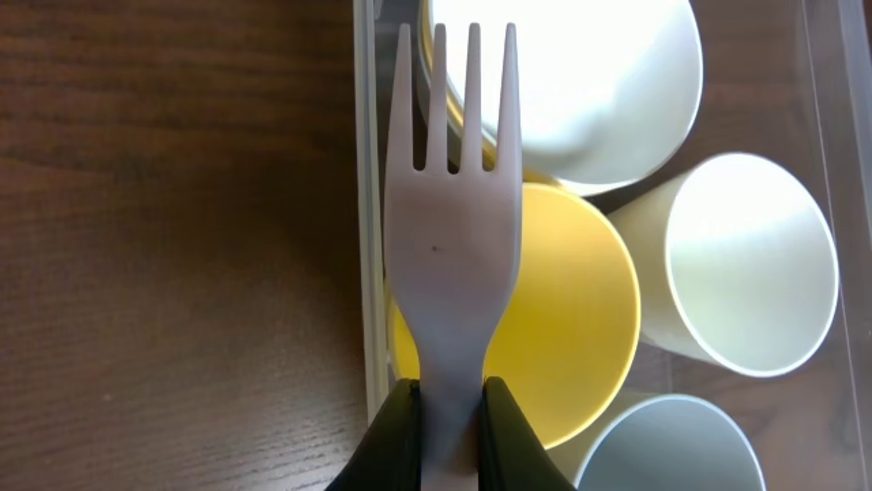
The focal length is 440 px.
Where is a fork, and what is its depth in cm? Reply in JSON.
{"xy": [450, 263], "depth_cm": 8.5}
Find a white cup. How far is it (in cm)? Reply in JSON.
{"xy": [725, 232], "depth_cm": 19.0}
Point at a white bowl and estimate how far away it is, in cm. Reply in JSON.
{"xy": [609, 53], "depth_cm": 20.9}
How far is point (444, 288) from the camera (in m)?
0.09
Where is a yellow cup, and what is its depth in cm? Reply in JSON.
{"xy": [562, 349], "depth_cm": 14.6}
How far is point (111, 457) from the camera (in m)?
0.17
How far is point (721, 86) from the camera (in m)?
0.27
